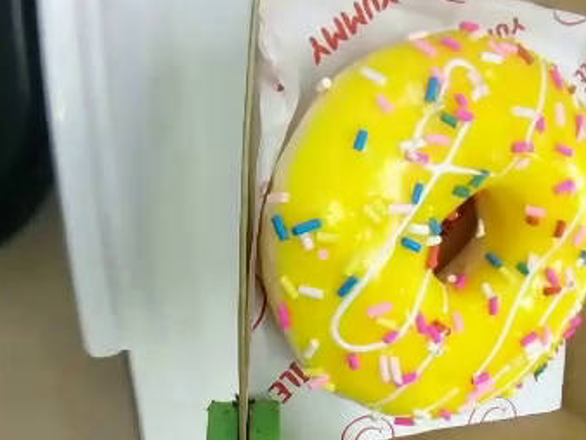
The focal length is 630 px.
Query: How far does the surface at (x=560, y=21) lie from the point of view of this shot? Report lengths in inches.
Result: 5.8 in
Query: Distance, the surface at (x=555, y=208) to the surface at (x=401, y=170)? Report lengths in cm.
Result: 4.0 cm
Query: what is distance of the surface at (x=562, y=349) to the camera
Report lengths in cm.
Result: 17.8 cm
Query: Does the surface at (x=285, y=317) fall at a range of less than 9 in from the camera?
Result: yes
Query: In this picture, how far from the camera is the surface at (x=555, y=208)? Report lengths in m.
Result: 0.122 m
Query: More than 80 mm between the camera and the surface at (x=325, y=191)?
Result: yes
